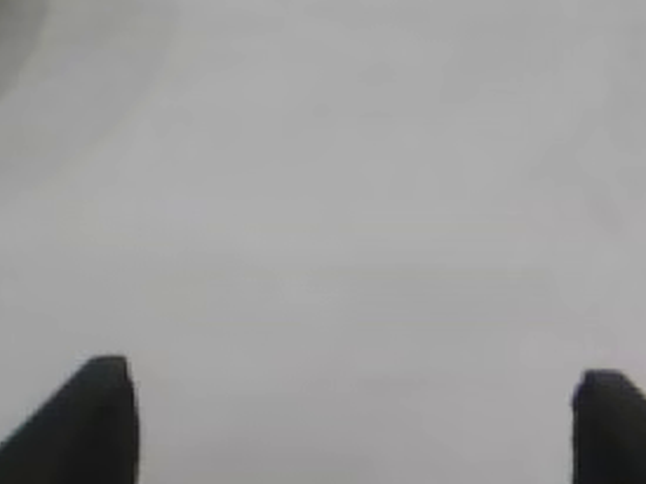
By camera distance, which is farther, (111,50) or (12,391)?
(111,50)

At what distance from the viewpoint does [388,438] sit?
1.196ft

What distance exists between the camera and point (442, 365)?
378mm

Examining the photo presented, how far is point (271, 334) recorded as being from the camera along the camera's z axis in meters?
0.387

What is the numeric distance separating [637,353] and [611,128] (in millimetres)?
93

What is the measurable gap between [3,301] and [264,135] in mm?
107

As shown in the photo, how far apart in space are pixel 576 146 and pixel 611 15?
7.0 centimetres

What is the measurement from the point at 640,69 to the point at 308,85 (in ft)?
0.411

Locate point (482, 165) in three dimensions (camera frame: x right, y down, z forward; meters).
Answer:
(0.057, -0.027, 0.424)

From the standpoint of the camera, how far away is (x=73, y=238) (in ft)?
1.353

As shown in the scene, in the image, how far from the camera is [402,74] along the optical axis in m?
0.451

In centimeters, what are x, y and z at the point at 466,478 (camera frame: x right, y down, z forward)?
(4.2, 6.8, 35.6)

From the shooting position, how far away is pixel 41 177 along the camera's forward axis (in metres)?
0.429

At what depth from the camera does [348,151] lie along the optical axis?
1.412 ft

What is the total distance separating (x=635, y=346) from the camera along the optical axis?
1.245ft

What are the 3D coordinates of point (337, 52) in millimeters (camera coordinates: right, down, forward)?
(5, -73, 459)

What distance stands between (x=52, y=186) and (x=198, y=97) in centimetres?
6.3

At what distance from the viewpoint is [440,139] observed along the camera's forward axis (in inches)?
16.98

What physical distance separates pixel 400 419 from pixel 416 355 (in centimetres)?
2.2
